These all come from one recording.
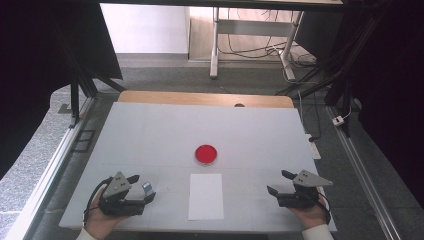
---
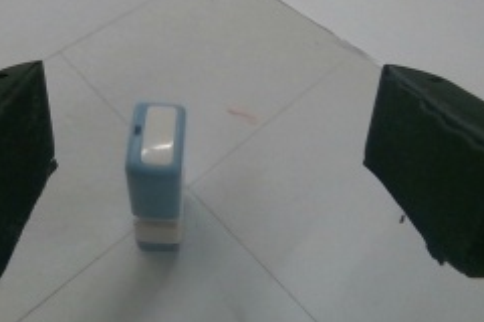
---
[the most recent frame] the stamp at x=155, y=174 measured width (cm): 1.3
